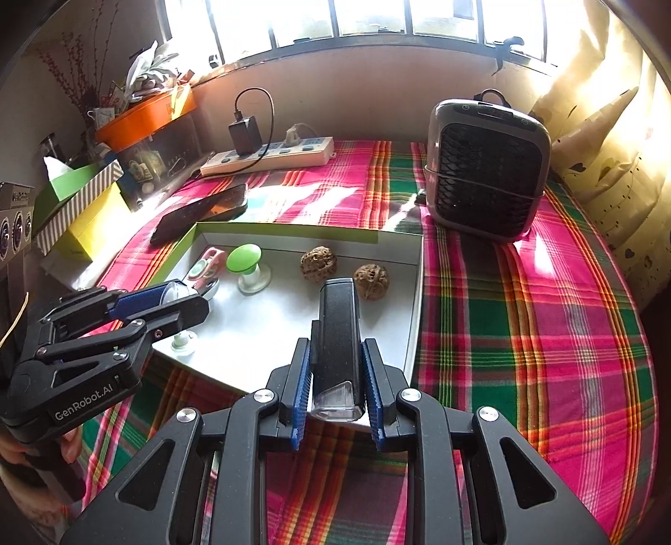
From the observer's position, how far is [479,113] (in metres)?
0.152

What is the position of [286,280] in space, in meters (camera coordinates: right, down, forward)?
(-0.043, 0.000, 0.229)

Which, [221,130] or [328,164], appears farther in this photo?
[221,130]

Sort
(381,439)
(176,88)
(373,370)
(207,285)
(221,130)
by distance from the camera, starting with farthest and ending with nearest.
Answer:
1. (221,130)
2. (176,88)
3. (207,285)
4. (373,370)
5. (381,439)

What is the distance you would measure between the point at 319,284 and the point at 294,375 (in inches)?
5.33

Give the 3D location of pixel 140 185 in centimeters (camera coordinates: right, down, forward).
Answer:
(-47.7, -23.7, 47.5)

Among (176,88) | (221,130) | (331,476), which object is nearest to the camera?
(331,476)

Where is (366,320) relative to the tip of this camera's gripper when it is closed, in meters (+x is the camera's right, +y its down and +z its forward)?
(0.024, -0.007, 0.063)

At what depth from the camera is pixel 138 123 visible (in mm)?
339

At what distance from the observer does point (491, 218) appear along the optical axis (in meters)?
0.205

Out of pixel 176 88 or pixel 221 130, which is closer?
pixel 176 88

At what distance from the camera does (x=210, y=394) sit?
168 mm

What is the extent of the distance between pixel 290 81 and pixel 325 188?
0.316 metres

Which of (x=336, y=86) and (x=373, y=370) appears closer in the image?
(x=373, y=370)

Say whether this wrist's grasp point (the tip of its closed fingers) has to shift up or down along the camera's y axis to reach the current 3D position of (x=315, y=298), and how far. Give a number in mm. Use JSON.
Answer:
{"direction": "up", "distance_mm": 22}

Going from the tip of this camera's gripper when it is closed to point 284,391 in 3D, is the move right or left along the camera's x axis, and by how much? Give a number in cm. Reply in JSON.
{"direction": "left", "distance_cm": 1.8}

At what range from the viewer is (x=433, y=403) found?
0.072 m

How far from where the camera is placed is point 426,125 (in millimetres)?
415

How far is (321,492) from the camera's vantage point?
0.389 ft

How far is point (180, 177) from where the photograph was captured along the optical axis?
19.52 inches

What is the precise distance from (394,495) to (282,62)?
65.5 cm

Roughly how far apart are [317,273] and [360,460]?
14.1 centimetres

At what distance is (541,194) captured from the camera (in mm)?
165

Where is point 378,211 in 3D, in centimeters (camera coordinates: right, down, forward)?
(5.1, -7.8, 28.1)

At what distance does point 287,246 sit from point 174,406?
181 millimetres

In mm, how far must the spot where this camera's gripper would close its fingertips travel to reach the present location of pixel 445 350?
90

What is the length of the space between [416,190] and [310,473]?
0.320 metres
